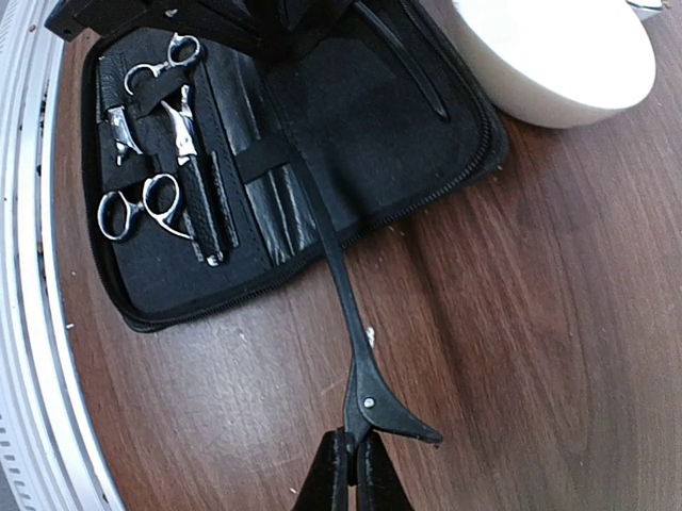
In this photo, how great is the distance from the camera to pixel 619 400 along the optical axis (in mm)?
159

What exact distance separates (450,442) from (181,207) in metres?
0.186

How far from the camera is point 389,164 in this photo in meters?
0.157

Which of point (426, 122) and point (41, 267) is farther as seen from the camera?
point (41, 267)

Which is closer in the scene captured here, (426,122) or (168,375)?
(426,122)

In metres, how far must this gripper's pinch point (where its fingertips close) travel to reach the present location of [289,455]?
0.093

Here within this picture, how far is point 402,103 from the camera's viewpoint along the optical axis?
0.154 meters

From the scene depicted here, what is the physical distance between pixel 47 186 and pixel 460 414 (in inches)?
11.81

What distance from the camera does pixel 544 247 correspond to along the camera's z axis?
0.174 metres

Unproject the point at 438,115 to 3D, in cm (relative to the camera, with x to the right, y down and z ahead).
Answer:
(4.0, -6.0, 14.7)

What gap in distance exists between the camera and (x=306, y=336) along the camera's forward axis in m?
0.173

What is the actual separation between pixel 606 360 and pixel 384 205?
0.156m

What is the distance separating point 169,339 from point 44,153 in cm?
17.8

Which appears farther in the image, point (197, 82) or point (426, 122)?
point (197, 82)

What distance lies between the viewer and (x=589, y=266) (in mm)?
172

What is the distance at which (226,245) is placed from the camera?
172 millimetres

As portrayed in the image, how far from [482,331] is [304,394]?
0.094m

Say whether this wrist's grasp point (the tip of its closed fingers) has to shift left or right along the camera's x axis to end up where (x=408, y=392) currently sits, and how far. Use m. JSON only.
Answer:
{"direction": "right", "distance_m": 0.029}

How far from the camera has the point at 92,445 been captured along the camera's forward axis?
0.167 metres

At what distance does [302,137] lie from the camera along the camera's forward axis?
172 millimetres

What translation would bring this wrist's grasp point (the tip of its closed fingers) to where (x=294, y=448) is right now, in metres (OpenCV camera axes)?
(-0.028, 0.045, 0.073)

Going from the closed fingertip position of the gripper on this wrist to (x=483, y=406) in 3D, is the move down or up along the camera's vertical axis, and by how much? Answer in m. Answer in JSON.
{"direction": "down", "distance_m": 0.023}

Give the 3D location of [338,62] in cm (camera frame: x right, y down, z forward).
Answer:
(-0.4, -9.6, 16.4)

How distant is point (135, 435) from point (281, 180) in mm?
169

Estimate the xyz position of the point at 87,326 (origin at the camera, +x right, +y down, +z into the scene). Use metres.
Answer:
(-0.157, 0.044, 0.177)
